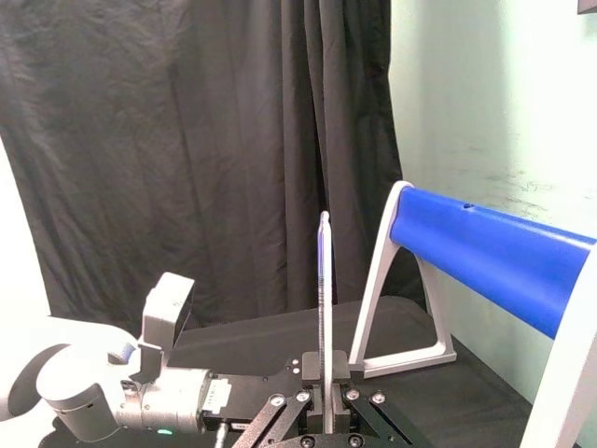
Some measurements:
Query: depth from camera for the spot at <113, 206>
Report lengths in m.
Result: around 1.277 m
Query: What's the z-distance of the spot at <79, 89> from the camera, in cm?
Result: around 119.2 cm
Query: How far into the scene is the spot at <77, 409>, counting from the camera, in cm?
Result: around 31.9 cm
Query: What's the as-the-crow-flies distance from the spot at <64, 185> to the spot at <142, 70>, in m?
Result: around 0.503 m
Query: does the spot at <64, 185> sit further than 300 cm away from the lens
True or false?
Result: false
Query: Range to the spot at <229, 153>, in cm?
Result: around 115.7 cm
